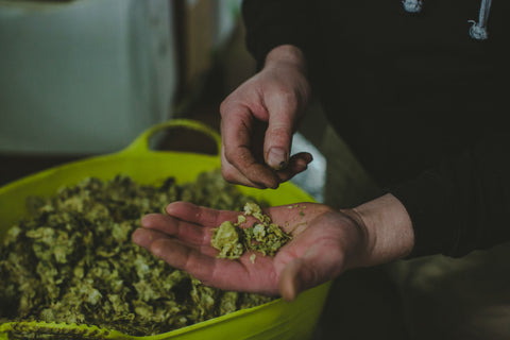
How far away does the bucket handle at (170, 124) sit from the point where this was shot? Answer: approx. 58.9cm
